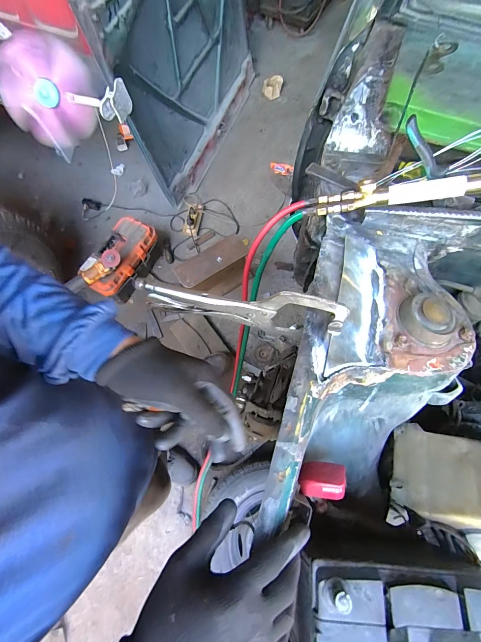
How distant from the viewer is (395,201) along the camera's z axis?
1.574 feet

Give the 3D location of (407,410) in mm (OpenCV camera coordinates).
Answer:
(254, 136, 461)

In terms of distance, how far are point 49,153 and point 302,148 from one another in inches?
64.96

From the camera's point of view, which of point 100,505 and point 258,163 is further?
point 258,163

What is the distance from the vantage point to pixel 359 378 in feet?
1.290

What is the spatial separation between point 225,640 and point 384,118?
27.30 inches

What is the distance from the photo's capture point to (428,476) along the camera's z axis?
436 mm

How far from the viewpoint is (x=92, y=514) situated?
29.0cm

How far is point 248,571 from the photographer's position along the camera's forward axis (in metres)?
0.275

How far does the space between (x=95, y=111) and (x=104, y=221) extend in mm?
663

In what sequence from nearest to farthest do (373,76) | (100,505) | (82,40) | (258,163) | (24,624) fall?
(24,624), (100,505), (373,76), (82,40), (258,163)

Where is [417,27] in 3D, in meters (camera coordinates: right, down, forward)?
(0.304, -0.503, 0.520)

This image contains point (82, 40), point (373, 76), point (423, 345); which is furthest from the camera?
point (82, 40)

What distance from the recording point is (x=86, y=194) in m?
1.830

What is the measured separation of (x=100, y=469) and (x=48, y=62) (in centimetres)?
136.2

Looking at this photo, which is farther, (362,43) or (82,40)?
(82,40)

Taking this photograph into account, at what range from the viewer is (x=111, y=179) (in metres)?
1.805

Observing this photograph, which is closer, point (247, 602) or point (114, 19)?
point (247, 602)

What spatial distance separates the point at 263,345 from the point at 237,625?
120.9 cm

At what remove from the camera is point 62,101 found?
1075mm

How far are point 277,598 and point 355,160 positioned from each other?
26.58 inches

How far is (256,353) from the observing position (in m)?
1.446

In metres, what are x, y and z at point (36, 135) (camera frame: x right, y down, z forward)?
(-0.804, -0.730, 1.195)
